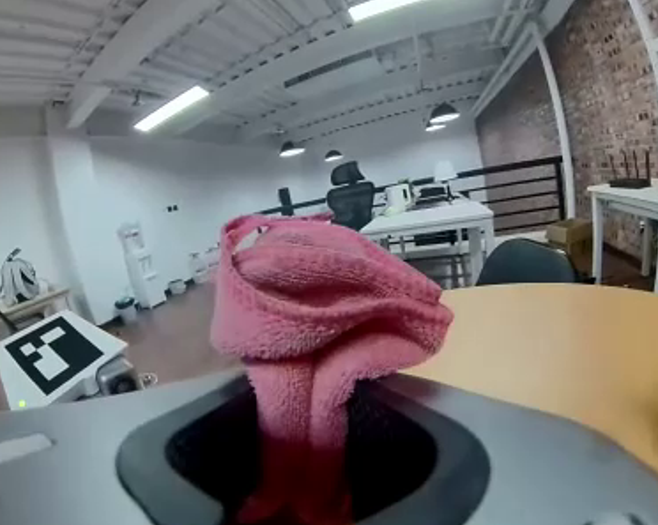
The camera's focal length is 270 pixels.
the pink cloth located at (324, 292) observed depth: 8.3cm
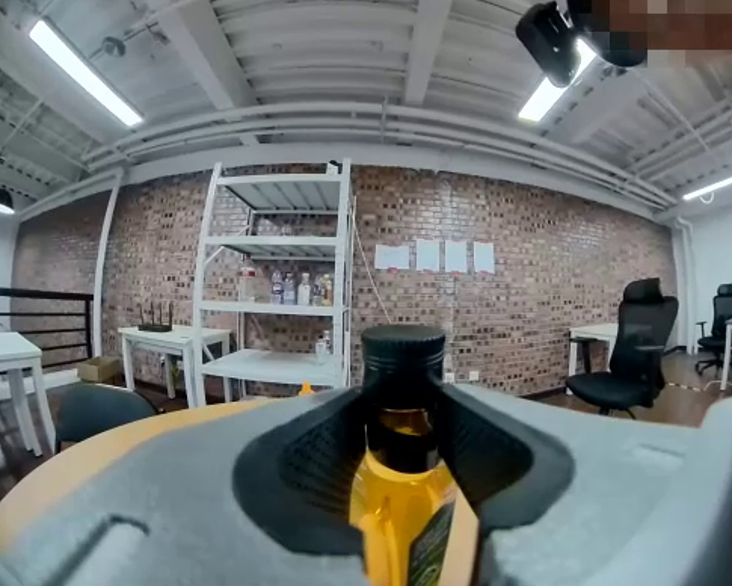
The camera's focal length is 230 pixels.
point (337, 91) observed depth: 172.9cm
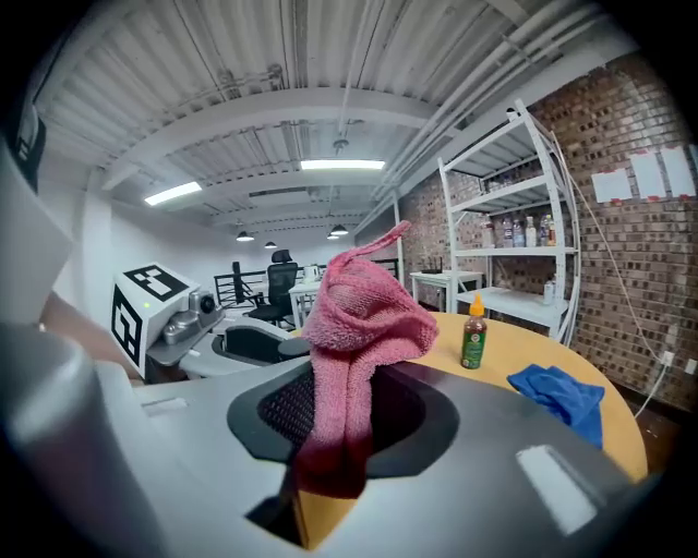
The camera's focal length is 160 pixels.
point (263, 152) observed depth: 225.7cm
